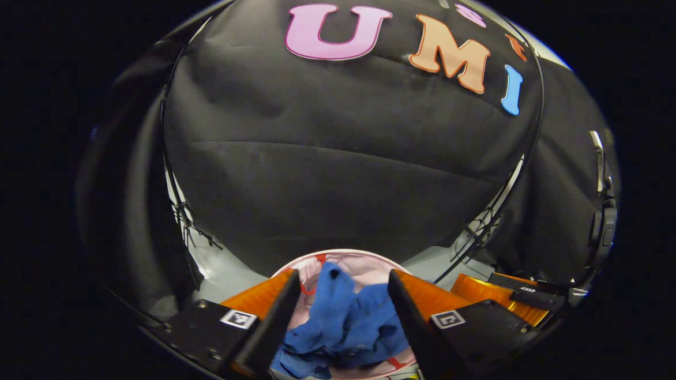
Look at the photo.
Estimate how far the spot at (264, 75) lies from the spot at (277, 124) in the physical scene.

16.4 centimeters.

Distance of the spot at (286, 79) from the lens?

37.5 centimeters.

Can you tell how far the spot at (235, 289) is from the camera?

62.7 centimeters.

